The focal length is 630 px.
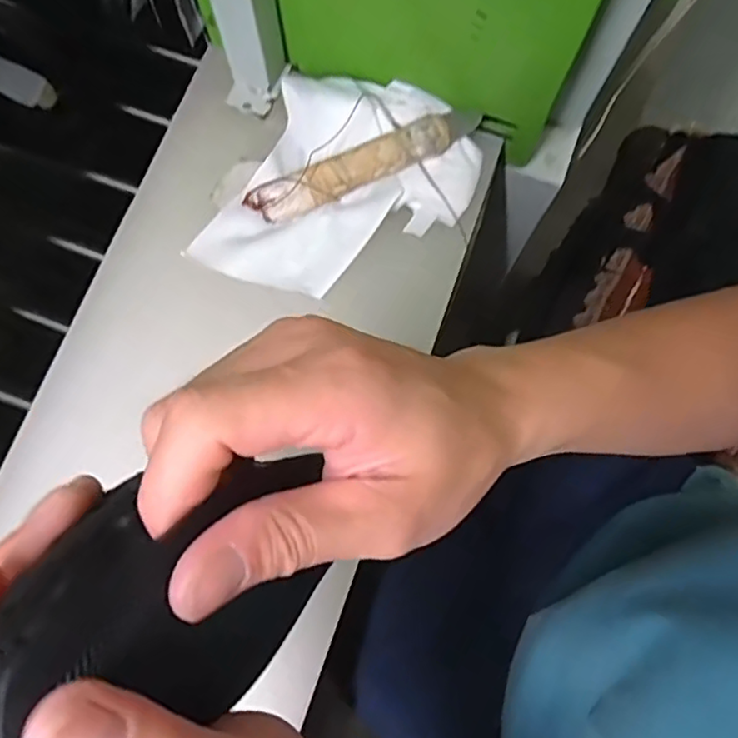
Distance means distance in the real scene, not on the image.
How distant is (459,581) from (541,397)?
326 mm

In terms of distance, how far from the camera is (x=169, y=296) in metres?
0.495

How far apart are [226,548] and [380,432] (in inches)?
2.12

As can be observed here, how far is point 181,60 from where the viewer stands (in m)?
0.544

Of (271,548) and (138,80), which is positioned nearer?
(271,548)

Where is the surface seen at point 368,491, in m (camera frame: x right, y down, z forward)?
(0.000, 0.038, 0.197)

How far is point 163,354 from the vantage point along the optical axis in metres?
0.500

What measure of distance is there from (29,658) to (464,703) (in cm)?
41.6

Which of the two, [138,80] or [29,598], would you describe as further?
[138,80]

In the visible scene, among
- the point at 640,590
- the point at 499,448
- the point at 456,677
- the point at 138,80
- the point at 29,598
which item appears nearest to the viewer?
the point at 29,598

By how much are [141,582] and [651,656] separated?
9.35 inches

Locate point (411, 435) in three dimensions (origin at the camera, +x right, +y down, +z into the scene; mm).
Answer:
(13, 20, 193)

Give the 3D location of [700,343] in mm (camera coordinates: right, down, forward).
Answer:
(160, -12, 305)

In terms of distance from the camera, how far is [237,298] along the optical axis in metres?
0.504

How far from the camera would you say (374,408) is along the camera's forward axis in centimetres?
18.5

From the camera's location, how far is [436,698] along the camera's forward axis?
19.00 inches

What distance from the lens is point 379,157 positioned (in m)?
0.443

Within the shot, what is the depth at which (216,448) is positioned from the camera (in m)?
0.169

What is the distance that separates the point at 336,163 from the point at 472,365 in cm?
24.7

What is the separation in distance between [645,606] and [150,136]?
1.630 feet

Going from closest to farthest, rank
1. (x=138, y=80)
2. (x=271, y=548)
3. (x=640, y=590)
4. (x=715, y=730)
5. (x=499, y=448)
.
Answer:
1. (x=271, y=548)
2. (x=499, y=448)
3. (x=715, y=730)
4. (x=640, y=590)
5. (x=138, y=80)

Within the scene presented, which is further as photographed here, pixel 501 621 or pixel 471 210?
pixel 501 621

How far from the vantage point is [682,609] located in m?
0.283
